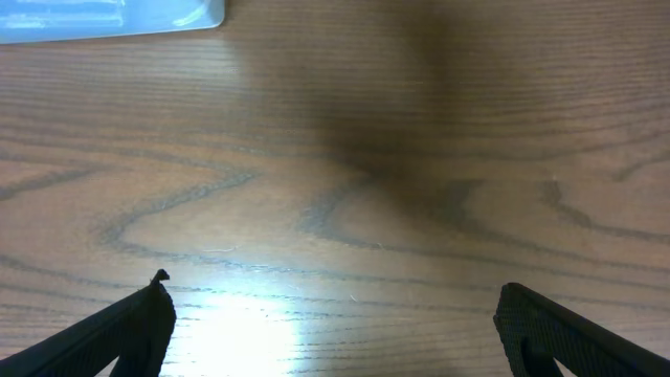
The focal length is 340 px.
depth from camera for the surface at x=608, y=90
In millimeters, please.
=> 249mm
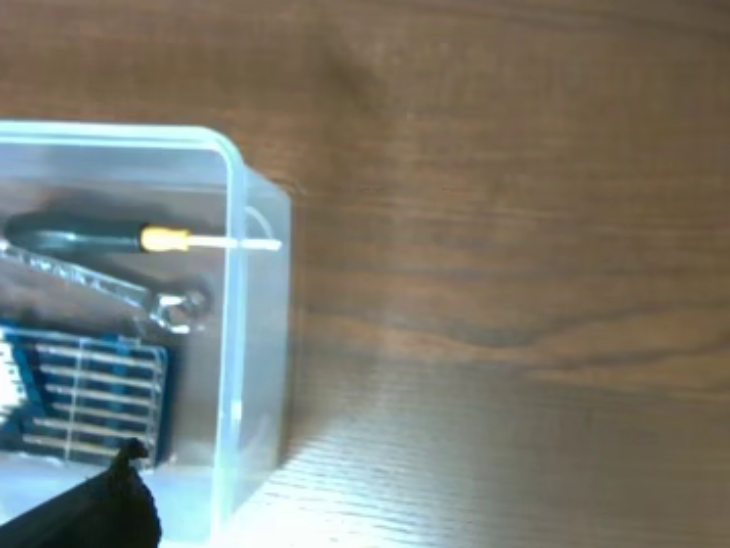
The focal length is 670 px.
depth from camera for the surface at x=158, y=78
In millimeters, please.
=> 404mm
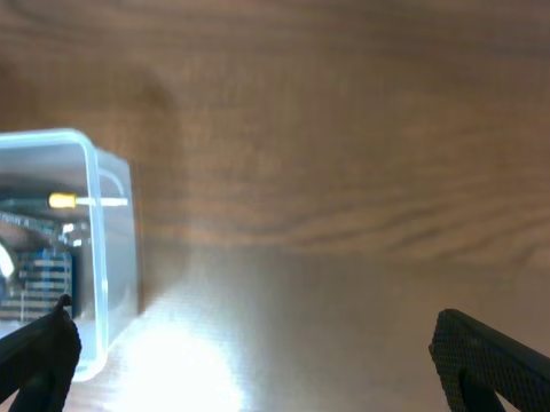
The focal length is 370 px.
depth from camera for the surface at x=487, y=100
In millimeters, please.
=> 355mm
